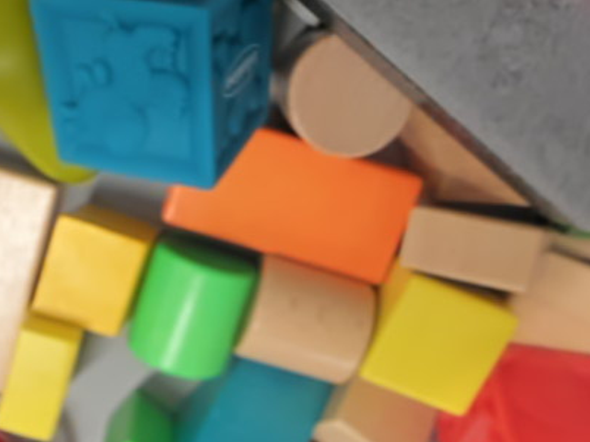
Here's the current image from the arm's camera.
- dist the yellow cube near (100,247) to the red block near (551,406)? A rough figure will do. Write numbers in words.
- Seven inches.
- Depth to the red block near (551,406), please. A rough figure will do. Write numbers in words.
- Eleven inches.
